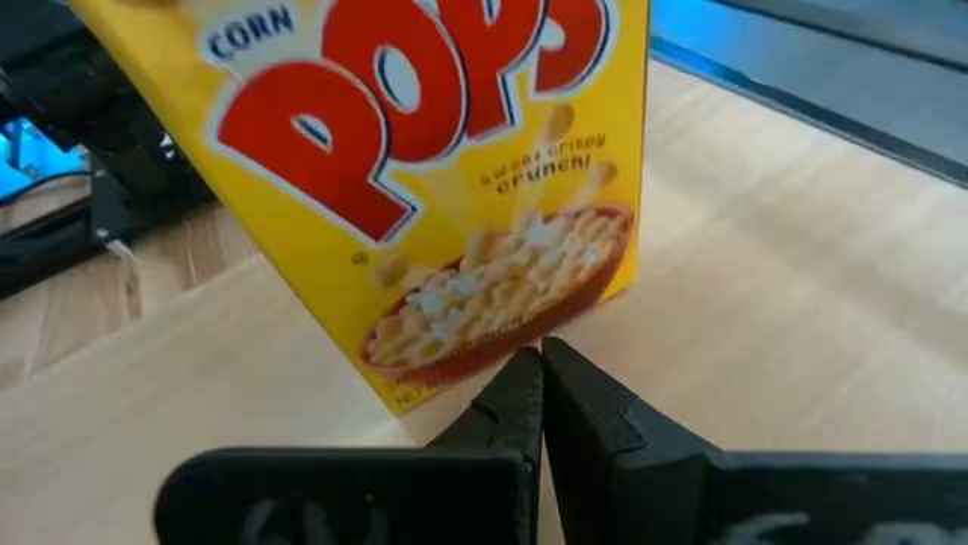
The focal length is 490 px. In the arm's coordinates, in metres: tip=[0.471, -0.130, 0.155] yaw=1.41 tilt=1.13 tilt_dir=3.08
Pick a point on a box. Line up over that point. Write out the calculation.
Box: pixel (409, 130)
Spot straight below the gripper: (557, 437)
Gap right in the picture ≈ -0.016 m
Gap up in the picture ≈ 0.017 m
Picture right, in the arm's axes = (cos(yaw), sin(yaw)) = (cos(1.41), sin(1.41)) = (0.160, 0.987)
Picture up, in the arm's axes = (-sin(yaw), cos(yaw)) = (-0.987, 0.160)
Move = gap right × picture right + gap up × picture up = -0.016 × (0.160, 0.987) + 0.017 × (-0.987, 0.160) = (-0.019, -0.013) m
New position = tip + move = (0.471, -0.130) + (-0.019, -0.013) = (0.452, -0.143) m
Distance to move = √((-0.019)² + (-0.013)²) = 0.023 m
Already lined up (within 0.02 m)? 0.023 ≥ 0.02, so no
